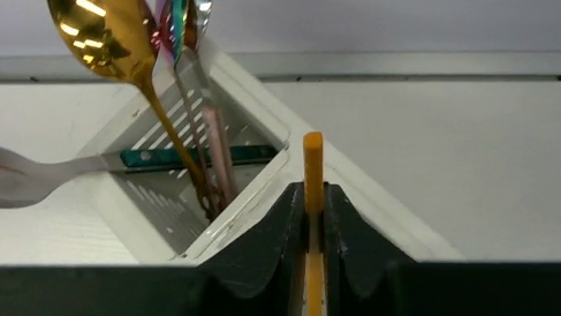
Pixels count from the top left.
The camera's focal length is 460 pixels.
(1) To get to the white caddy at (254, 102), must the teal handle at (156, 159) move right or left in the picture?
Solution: right
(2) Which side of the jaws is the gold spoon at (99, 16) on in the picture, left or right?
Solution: left
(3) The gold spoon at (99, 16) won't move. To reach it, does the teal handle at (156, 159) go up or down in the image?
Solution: up
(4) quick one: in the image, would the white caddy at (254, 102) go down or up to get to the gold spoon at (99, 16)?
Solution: up
